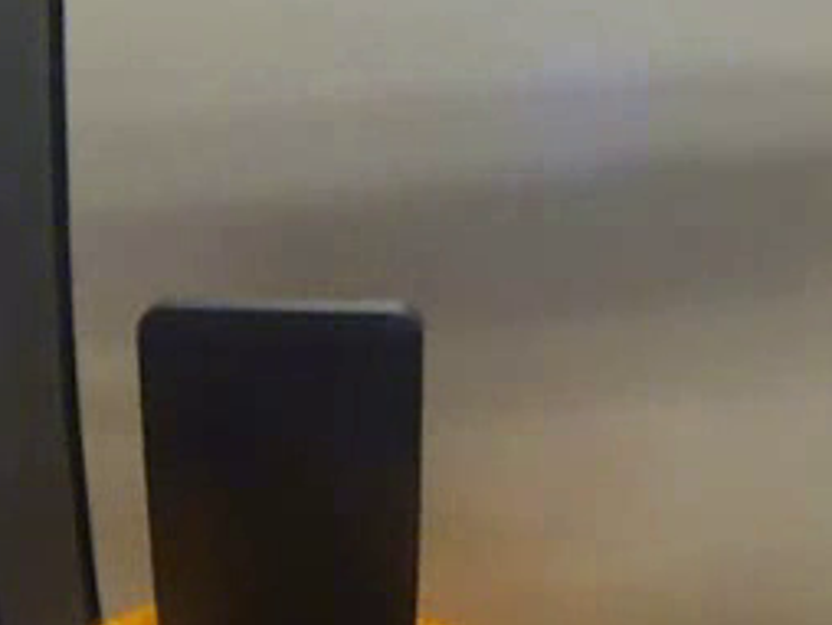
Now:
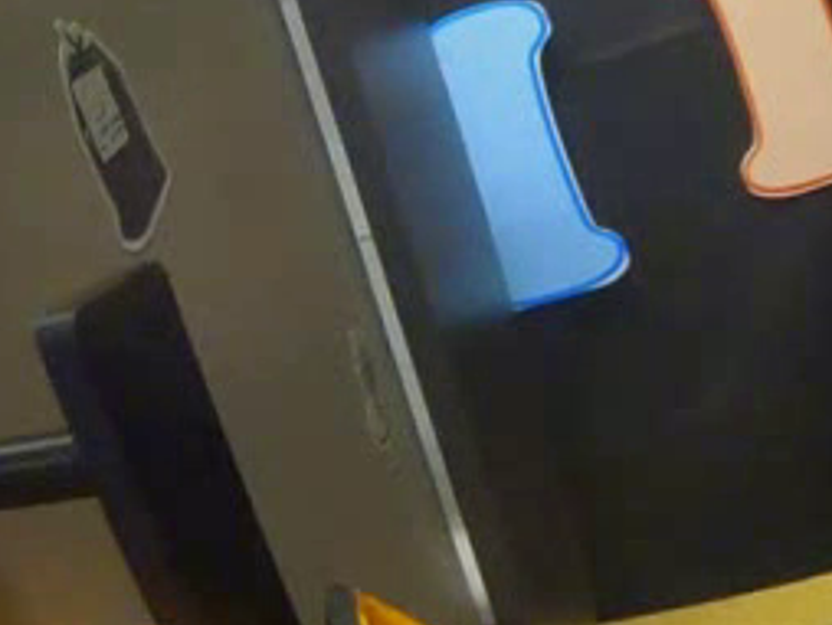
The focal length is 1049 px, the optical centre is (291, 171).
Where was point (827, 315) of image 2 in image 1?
hidden
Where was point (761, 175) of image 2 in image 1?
hidden
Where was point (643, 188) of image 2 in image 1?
hidden
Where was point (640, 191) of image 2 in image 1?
hidden
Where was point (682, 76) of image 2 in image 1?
hidden
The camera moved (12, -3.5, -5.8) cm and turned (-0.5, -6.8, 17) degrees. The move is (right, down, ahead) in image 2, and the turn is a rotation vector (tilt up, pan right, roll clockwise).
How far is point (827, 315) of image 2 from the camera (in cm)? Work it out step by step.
Same point in image 1: hidden, so can't triangulate
Depth by eye ≈ 92.2 cm
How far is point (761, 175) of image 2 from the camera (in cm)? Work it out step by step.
Same point in image 1: hidden, so can't triangulate
Depth by eye ≈ 91.6 cm
